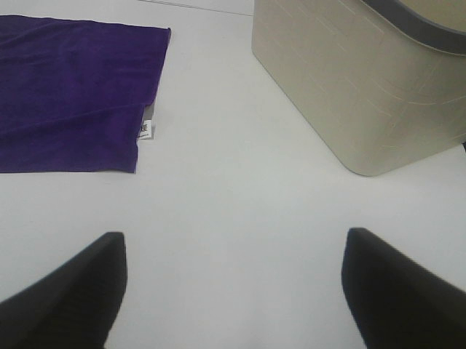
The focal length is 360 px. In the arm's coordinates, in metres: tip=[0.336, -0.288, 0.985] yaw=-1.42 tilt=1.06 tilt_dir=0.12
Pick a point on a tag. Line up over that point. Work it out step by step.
Tag: at (146, 130)
Going straight down, the gripper lands: below the picture
Gap right in the picture ≈ -0.091 m
Gap up in the picture ≈ 0.281 m
Picture right, in the arm's axes = (cos(yaw), sin(yaw)) = (cos(-1.42), sin(-1.42)) = (0.150, -0.989)
Picture up, in the arm's axes = (-sin(yaw), cos(yaw)) = (0.989, 0.150)
Move = gap right × picture right + gap up × picture up = -0.091 × (0.150, -0.989) + 0.281 × (0.989, 0.150) = (0.264, 0.132) m
Target = tip + move = (0.336, -0.288) + (0.264, 0.132) = (0.600, -0.156) m
Distance to move = √(0.264² + 0.132²) = 0.295 m
Lined up before moving (within 0.02 m)? 0.295 ≥ 0.02, so no
